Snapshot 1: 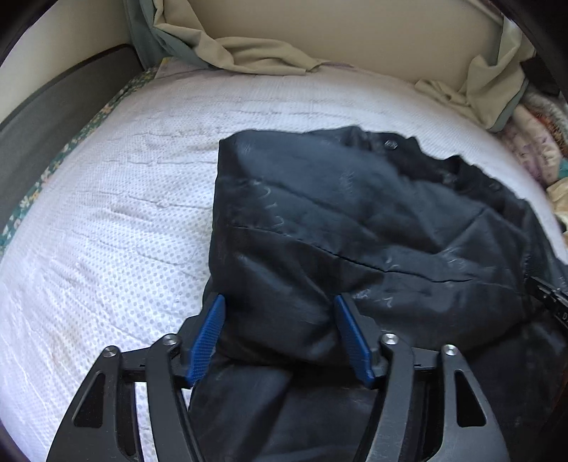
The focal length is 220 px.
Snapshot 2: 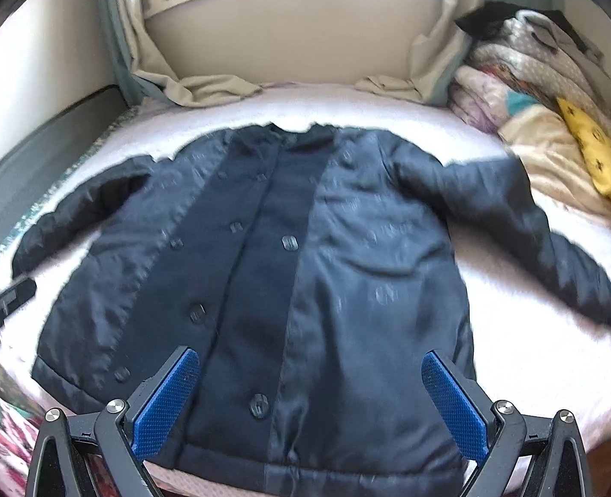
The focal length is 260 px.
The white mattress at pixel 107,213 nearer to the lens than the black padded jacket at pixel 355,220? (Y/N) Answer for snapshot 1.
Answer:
N
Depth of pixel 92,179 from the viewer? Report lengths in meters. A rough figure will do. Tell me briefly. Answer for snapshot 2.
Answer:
In camera coordinates, pixel 92,179 has a depth of 0.36 metres.
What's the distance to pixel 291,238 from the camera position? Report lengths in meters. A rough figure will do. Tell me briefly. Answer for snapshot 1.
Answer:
The camera is separated from pixel 291,238 by 0.11 metres.
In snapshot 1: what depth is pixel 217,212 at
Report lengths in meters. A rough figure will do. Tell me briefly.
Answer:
Pixel 217,212 lies at roughly 0.14 metres from the camera.
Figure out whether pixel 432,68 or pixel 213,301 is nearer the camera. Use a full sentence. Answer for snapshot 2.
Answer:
In the comparison between pixel 213,301 and pixel 432,68, the closer to the camera is pixel 213,301.
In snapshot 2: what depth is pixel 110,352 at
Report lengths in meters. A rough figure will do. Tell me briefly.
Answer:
Along the camera's viewing axis, pixel 110,352 is 0.19 metres out.
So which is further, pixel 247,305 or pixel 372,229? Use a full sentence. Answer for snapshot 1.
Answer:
As for pixel 247,305 and pixel 372,229, the farther away is pixel 372,229.
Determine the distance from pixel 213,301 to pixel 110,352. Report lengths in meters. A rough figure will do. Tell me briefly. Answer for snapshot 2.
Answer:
The straight-line distance between pixel 213,301 and pixel 110,352 is 0.12 metres.
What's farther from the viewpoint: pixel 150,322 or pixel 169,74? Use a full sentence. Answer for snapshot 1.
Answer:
Between pixel 169,74 and pixel 150,322, the one that lies farther from the camera is pixel 169,74.
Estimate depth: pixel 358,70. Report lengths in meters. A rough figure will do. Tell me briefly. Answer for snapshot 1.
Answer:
By my estimate, pixel 358,70 is 0.52 metres from the camera.
